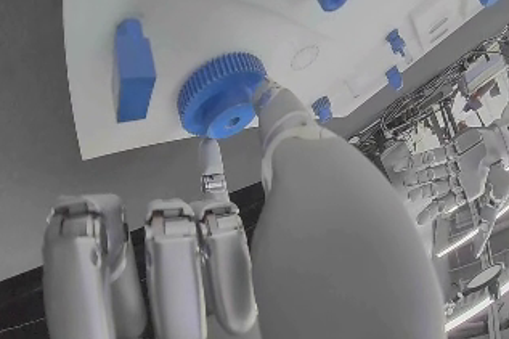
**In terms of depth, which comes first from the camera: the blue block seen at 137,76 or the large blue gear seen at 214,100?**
the blue block

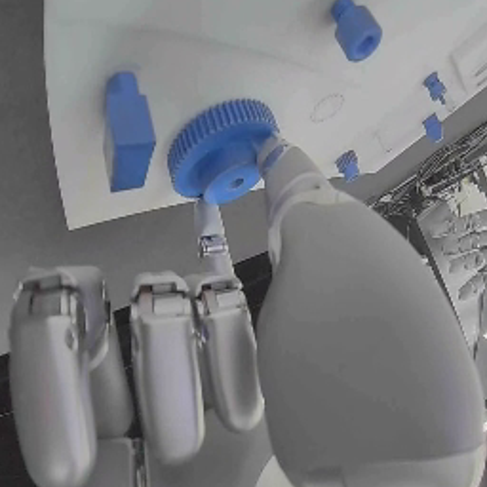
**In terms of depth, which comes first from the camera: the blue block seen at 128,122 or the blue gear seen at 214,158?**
the blue block

